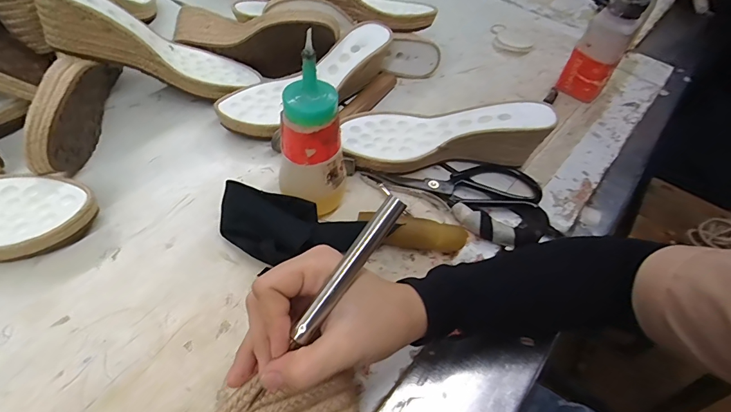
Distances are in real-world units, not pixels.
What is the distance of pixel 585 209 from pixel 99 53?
570mm

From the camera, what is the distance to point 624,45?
49.9cm

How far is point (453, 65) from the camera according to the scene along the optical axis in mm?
587

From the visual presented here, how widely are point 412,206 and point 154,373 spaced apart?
27.2cm

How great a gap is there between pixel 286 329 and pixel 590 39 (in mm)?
504

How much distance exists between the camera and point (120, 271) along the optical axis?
0.345 metres

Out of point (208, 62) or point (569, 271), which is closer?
point (569, 271)

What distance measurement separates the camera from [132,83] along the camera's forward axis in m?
0.498

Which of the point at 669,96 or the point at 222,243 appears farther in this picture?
the point at 669,96

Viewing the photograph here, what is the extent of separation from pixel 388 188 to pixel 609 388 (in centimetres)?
79.9

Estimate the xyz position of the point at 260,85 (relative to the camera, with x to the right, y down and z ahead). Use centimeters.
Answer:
(-12.8, -14.6, 48.2)

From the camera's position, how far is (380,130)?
0.452 metres

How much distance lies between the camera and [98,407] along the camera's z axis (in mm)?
278

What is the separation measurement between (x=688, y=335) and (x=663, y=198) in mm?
615

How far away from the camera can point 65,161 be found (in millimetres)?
381

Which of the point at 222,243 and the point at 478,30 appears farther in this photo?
the point at 478,30

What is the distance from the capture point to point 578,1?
77.1cm

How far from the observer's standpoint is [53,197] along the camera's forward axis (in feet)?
1.178

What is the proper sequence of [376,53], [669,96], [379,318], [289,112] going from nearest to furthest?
[379,318] < [289,112] < [376,53] < [669,96]

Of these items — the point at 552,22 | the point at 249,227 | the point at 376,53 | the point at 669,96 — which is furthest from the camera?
the point at 552,22

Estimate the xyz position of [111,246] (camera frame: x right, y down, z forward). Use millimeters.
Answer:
(-232, 37, 360)

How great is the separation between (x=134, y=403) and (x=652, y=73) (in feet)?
2.558

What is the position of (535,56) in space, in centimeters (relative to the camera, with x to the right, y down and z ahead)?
(26.8, -23.6, 62.3)
